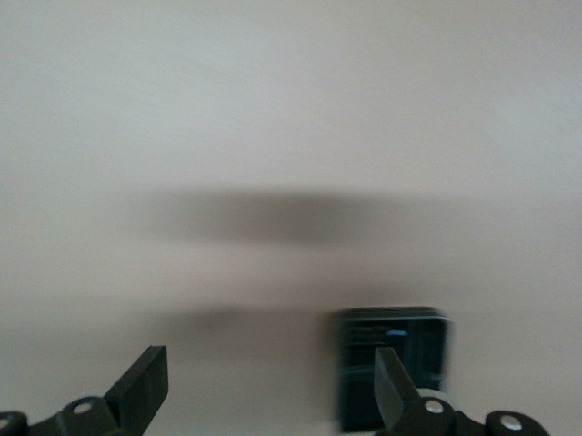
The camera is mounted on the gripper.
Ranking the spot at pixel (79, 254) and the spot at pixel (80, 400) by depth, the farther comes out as the spot at pixel (79, 254).
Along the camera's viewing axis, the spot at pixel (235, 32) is 18.9cm out.
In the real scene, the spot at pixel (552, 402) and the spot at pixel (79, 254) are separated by 35.7cm, point to point.
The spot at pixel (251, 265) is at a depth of 22.1cm.
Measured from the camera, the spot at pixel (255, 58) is 19.3cm away.
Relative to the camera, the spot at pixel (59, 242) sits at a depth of 20.7cm.
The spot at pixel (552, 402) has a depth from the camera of 27.3cm.
